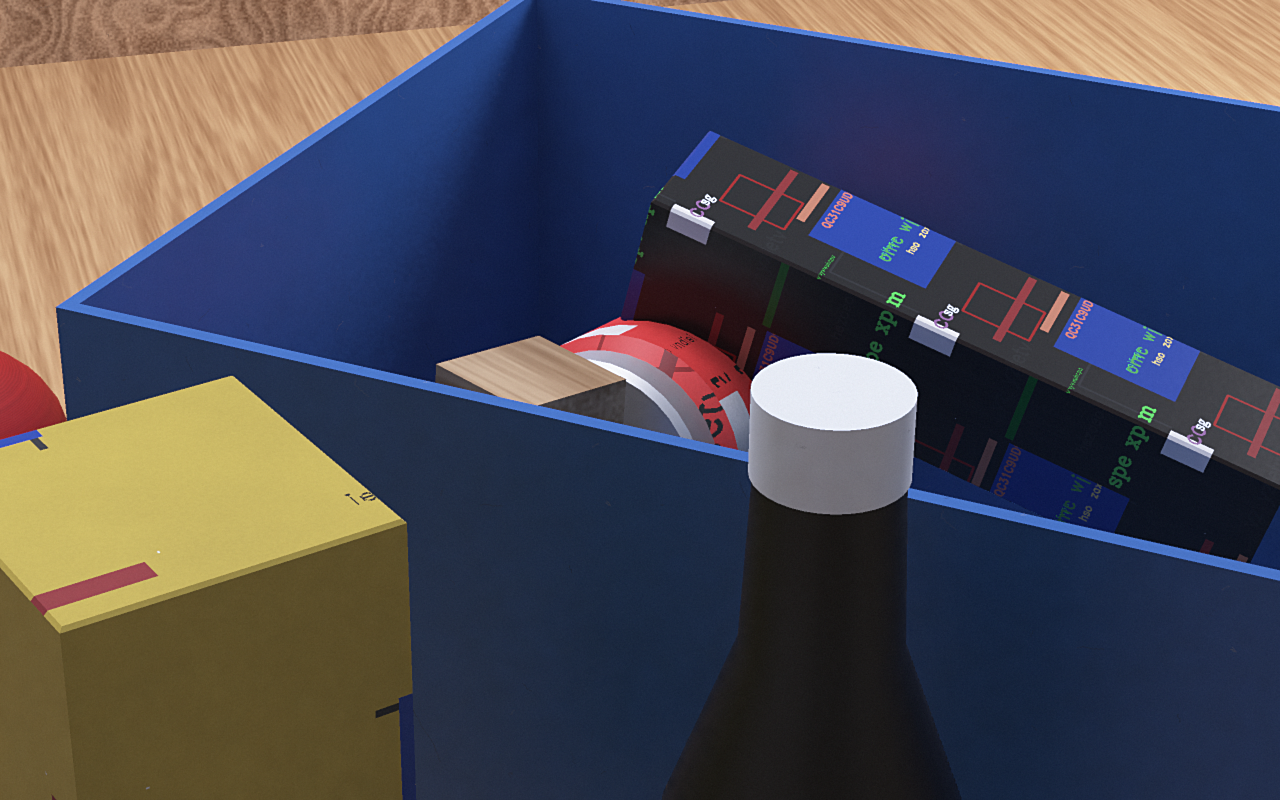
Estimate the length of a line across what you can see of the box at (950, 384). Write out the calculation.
Physical size ≈ 5.7 cm
Edges: (918, 458), (1005, 264)
Apparent size = sqrt((1005 - 918)^2 + (458 - 264)^2) = 213 px
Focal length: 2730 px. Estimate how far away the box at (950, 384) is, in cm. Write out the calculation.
Depth = focal length * physical size / apparent size = 2730 * 5.7 / 213 = 73.1 cm
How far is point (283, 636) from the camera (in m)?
0.497
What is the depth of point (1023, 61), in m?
1.292
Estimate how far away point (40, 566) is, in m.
0.486
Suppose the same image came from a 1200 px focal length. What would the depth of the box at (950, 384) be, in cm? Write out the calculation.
Depth = focal length * physical size / apparent size = 1200 * 5.7 / 213 = 32.1 cm
